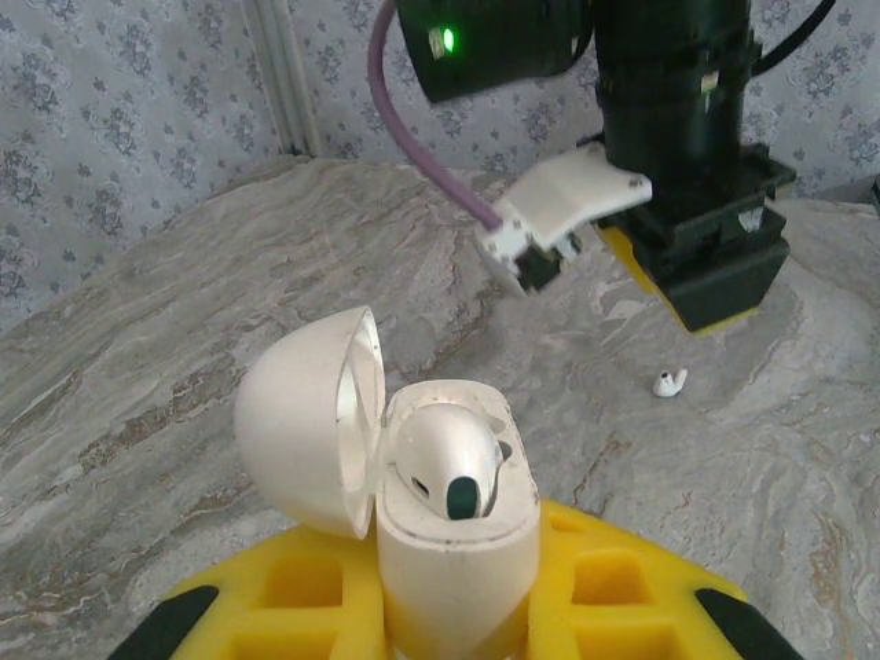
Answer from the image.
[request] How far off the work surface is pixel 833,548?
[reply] Roughly 0.0 cm
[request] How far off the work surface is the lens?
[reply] Roughly 27.1 cm
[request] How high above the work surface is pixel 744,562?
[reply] Roughly 0.0 cm
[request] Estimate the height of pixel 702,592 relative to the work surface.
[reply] Roughly 21.0 cm
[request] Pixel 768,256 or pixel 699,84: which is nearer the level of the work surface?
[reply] Pixel 768,256
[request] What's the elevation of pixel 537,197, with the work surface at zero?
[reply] Roughly 16.1 cm
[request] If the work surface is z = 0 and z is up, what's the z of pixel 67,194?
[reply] Roughly 6.9 cm
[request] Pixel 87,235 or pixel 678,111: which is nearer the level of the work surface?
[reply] Pixel 87,235
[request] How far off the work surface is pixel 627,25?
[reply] Roughly 22.7 cm
